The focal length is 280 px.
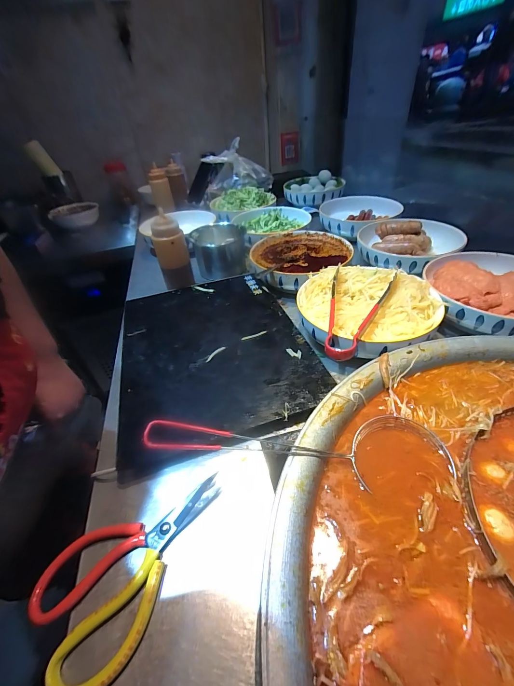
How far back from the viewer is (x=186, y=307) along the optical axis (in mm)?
583

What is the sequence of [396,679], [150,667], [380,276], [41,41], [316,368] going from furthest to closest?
[41,41] → [380,276] → [316,368] → [150,667] → [396,679]

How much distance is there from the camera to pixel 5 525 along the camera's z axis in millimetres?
461

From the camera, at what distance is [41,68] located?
3.544 ft

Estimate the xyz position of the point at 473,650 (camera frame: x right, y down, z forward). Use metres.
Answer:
(0.150, 0.213, 0.197)

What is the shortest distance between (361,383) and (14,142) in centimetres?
168.9

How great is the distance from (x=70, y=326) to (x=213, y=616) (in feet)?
3.33

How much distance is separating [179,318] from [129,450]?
0.895ft

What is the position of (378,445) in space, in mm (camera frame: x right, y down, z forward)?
(134, 113, 313)

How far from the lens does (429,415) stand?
335 millimetres

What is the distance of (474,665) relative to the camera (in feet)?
0.63

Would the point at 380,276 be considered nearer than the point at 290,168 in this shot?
Yes

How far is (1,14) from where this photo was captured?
3.213 feet

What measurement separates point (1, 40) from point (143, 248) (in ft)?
3.35

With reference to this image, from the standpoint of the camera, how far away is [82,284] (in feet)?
3.19

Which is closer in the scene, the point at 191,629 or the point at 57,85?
the point at 191,629

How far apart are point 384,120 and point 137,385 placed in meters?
1.26

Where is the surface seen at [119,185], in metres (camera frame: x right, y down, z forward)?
(-0.644, -0.737, 1.332)

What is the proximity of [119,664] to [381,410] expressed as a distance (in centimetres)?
33.3

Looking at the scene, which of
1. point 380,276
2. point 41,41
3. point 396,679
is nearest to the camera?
point 396,679

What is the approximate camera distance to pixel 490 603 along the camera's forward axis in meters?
0.21

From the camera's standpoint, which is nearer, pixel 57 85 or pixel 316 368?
pixel 316 368

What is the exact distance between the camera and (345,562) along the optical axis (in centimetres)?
23.9
